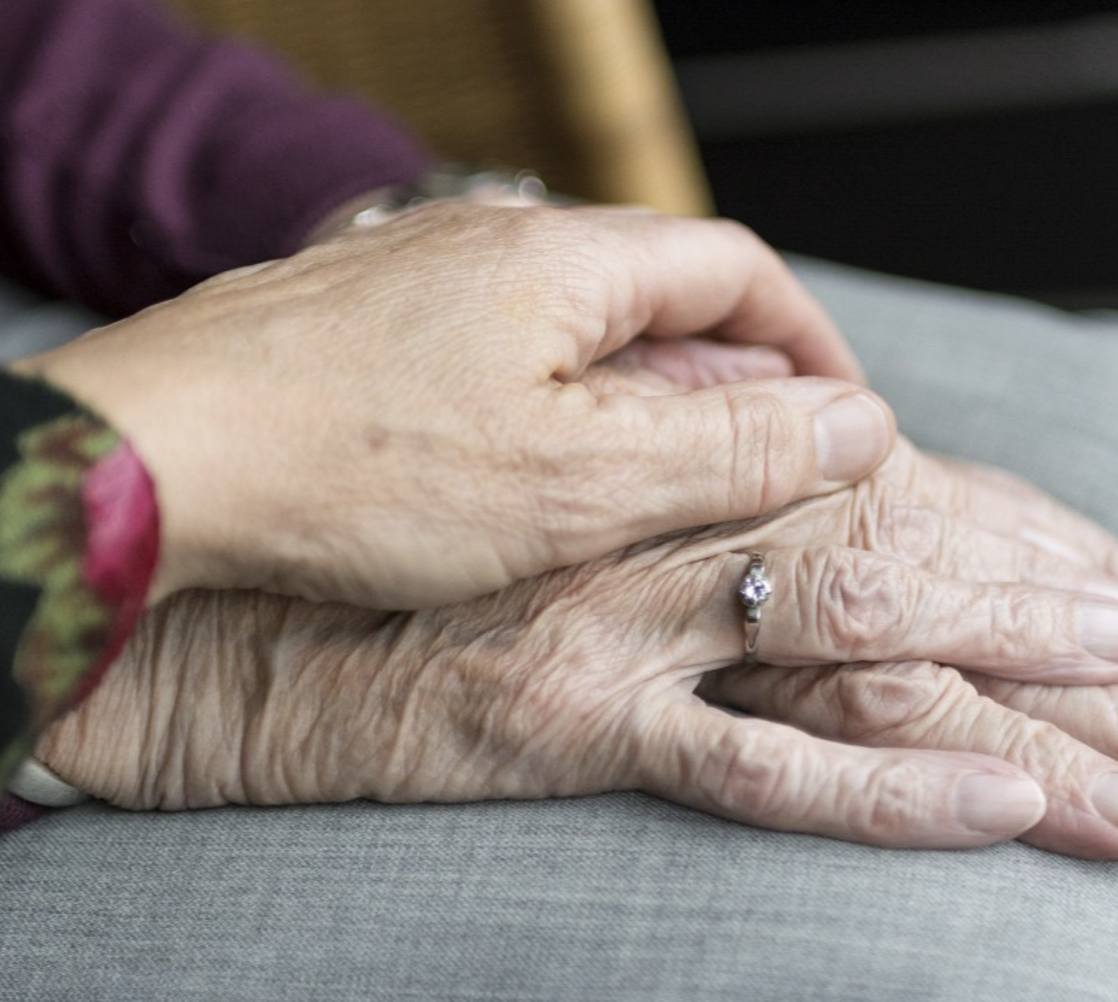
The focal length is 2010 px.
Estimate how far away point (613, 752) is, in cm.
31.4
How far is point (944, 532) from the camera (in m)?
0.349
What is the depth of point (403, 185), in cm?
43.7
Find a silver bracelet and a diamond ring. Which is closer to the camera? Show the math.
Silver bracelet: pixel (451, 189), depth ~ 42.7 cm
Diamond ring: pixel (752, 603), depth ~ 32.2 cm
Compare the depths: 32.2 < 42.7
Closer: diamond ring
